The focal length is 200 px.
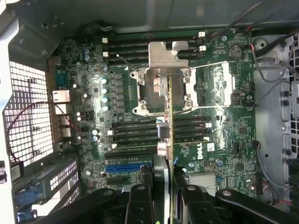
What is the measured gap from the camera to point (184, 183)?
0.120 m

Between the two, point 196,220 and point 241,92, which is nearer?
point 196,220

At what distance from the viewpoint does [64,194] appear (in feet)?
0.843

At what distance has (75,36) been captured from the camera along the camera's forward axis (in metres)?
0.306

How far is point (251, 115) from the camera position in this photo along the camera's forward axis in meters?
0.317

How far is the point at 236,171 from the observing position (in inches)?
12.60

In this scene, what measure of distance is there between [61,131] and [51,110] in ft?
0.126

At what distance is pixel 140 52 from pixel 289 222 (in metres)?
0.277

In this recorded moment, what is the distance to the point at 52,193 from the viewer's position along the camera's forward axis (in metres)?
0.225

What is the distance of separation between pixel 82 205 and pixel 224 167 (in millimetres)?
280

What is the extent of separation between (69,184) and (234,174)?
25.3cm

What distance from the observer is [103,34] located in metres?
0.307

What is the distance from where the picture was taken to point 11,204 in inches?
6.56

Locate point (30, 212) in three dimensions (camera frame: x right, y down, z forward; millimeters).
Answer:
(-123, 105, 206)

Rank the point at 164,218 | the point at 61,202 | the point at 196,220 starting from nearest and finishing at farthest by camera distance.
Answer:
the point at 196,220 < the point at 164,218 < the point at 61,202

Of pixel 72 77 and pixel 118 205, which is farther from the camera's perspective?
pixel 72 77

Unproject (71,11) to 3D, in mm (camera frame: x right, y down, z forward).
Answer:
(-91, -117, 233)
